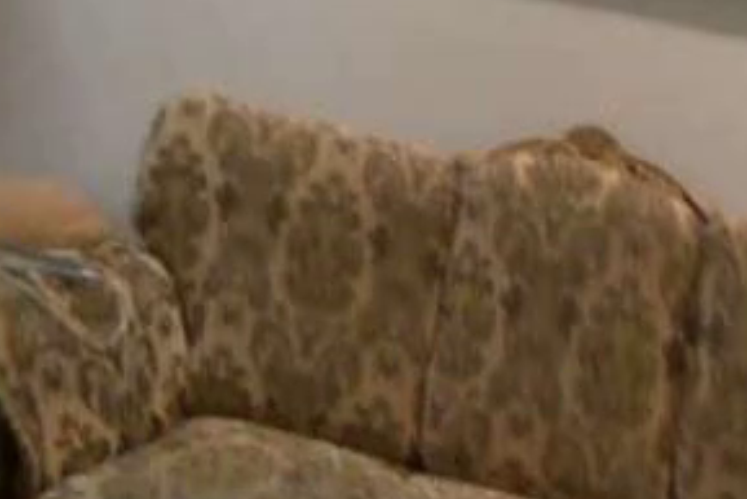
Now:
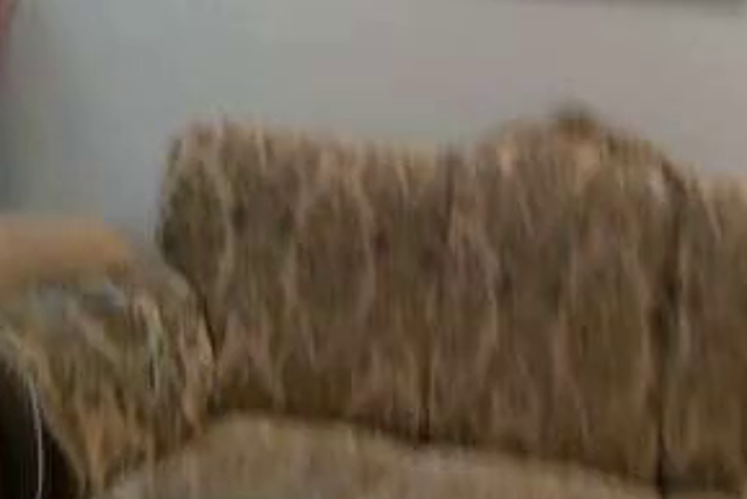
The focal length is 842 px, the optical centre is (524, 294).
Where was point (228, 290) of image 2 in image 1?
[209, 277]
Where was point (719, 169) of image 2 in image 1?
[745, 203]
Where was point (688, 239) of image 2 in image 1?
[713, 271]
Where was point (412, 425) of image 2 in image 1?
[403, 442]
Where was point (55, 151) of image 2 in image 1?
[24, 109]
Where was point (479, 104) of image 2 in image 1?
[490, 109]
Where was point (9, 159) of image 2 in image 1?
out of view
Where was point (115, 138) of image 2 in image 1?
[91, 102]
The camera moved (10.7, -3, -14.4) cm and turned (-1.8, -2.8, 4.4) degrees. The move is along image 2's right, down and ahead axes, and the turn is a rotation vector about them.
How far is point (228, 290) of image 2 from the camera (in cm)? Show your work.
Match in image 1: (209, 277)
Lens distortion: small
Corrected for the turn = (209, 277) rotated by (1.8, 2.8, -4.4) degrees = (253, 273)
Disparity in x = 253 − 228 = 25 px
Pixels from centre = 253 − 524 = -271 px
Depth = (focal length × move right − pixels from centre × move ahead) ÷ disparity = (842 × 10.7 − (-271) × (-14.4)) ÷ 25 = (9009.4 − 3902.4) ÷ 25 = 5107 ÷ 25 = 204.3 cm
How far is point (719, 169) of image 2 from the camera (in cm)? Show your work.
Match in image 1: (745, 203)
Lens distortion: small, but non-square pixels can throw off triangulation
Depth ≈ 215.7 cm
